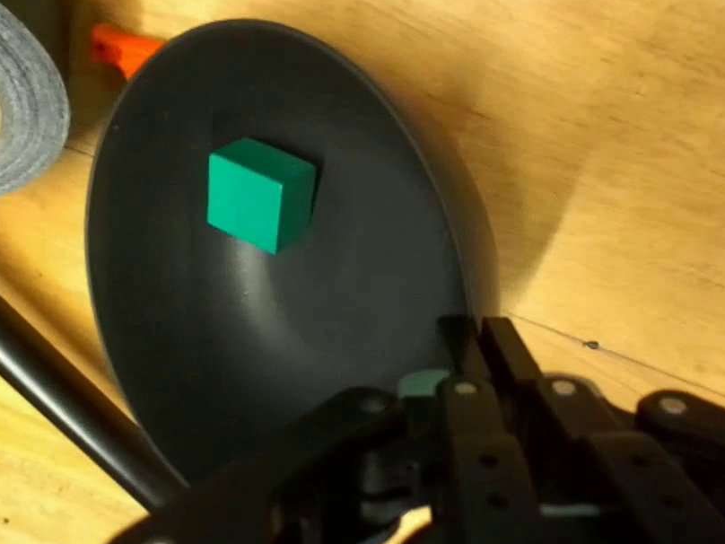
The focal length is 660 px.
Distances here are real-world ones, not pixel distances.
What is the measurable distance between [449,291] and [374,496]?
0.109 meters

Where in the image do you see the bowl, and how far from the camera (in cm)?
(357, 289), 24.8 cm

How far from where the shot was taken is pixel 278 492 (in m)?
0.096

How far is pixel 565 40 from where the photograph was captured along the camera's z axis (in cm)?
23.8

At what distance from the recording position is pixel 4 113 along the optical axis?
0.832ft

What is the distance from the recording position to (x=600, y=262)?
275 millimetres

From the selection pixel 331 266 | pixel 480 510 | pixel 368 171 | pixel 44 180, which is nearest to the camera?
pixel 480 510

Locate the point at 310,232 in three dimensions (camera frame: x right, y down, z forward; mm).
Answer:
(-20, -15, 254)

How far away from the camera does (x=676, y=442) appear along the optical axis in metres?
0.115

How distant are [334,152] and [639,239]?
0.129m

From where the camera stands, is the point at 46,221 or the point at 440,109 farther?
the point at 46,221

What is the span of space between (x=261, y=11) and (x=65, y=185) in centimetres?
13.8

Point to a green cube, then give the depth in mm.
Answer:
(248,199), 233 mm

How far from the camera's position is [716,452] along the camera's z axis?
11.1 centimetres

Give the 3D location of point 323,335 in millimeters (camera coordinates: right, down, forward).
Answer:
(-15, 25, 258)

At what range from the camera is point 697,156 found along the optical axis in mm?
246

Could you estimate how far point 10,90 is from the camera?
9.64 inches

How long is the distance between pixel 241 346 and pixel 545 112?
0.150 metres

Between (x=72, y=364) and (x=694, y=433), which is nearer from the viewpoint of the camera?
(x=694, y=433)
